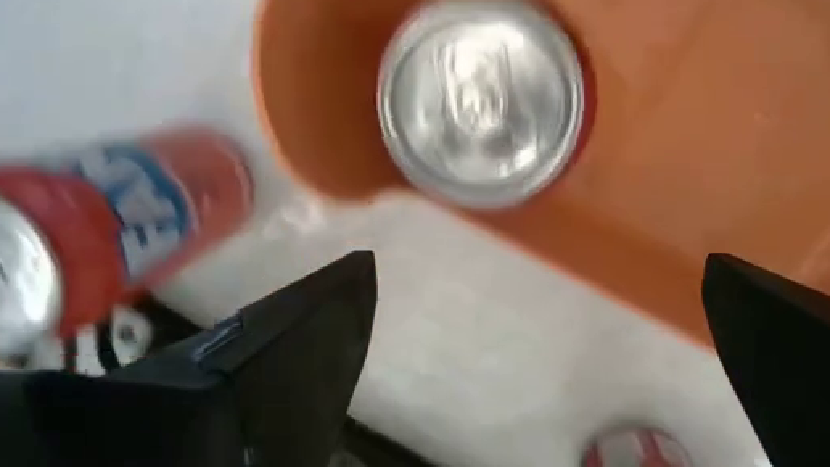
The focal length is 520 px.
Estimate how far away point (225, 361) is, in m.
0.062
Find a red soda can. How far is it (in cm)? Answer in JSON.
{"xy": [480, 92], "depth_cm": 14.4}
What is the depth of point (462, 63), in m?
0.143
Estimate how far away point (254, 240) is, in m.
0.294
